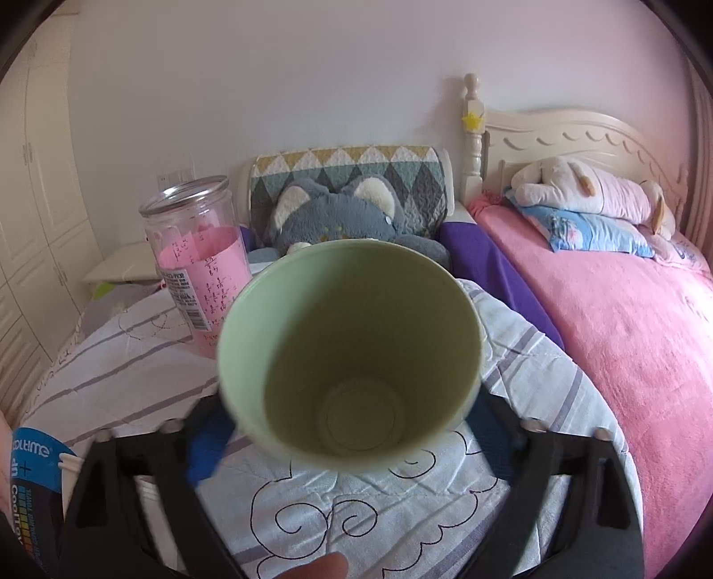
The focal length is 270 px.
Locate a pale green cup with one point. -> (x=352, y=356)
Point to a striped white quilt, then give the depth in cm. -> (x=134, y=370), 18.8 cm
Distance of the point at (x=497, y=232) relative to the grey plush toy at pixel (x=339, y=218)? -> Straight line: 48.8 cm.
